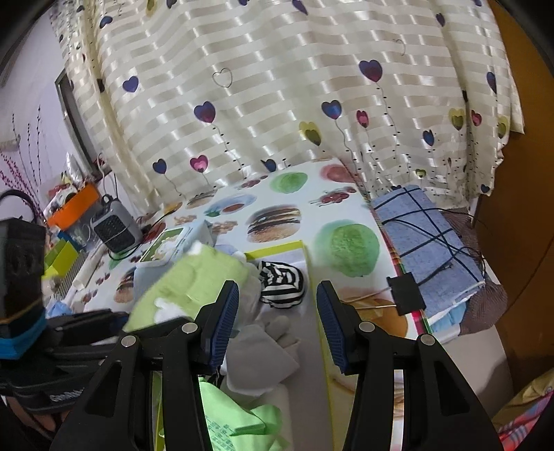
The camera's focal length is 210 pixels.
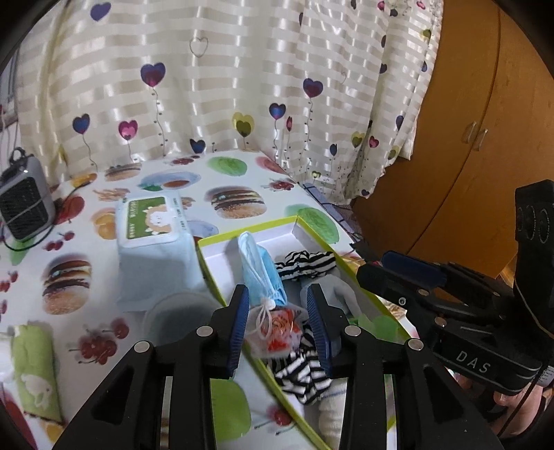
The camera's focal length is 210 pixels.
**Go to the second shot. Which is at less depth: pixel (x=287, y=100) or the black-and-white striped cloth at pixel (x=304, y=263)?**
the black-and-white striped cloth at pixel (x=304, y=263)

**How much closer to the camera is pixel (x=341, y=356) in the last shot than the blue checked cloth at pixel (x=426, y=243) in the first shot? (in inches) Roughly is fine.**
14 inches

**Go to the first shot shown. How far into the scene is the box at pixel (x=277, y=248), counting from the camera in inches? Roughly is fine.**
10 inches

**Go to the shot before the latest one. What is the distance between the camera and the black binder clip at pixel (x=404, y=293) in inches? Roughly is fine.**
7 inches

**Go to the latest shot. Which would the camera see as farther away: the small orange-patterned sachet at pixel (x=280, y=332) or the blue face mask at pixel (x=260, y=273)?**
the blue face mask

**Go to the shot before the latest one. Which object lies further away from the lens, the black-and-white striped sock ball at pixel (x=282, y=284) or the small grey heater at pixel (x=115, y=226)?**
the small grey heater

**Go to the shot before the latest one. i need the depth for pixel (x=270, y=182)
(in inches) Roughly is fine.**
19 inches

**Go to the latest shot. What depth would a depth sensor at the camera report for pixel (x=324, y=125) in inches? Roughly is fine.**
25 inches

